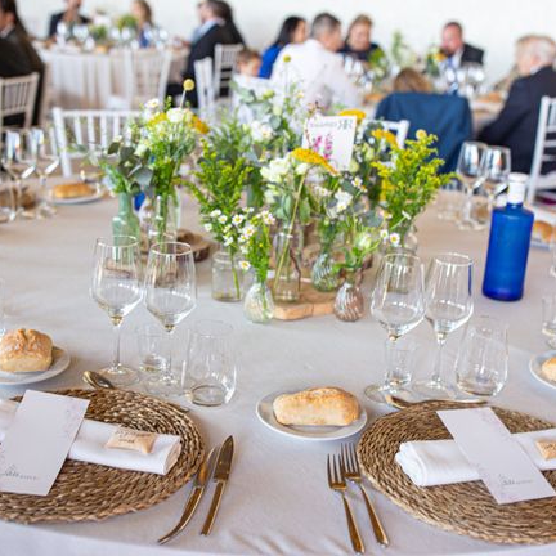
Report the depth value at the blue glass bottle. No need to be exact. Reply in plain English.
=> From where the picture was taken, the blue glass bottle is about 2.3 m away.
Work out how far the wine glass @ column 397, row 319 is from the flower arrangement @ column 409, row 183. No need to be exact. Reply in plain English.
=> Straight-line distance, the wine glass @ column 397, row 319 to the flower arrangement @ column 409, row 183: 0.4 m.
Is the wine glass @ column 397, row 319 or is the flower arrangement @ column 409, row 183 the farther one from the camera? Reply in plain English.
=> Of the wine glass @ column 397, row 319 and the flower arrangement @ column 409, row 183, the one with the larger depth is the flower arrangement.
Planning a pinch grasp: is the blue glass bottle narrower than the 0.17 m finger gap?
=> yes
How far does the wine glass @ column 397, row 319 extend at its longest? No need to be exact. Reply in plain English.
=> The actual length of the wine glass @ column 397, row 319 is close to 0.2 m.
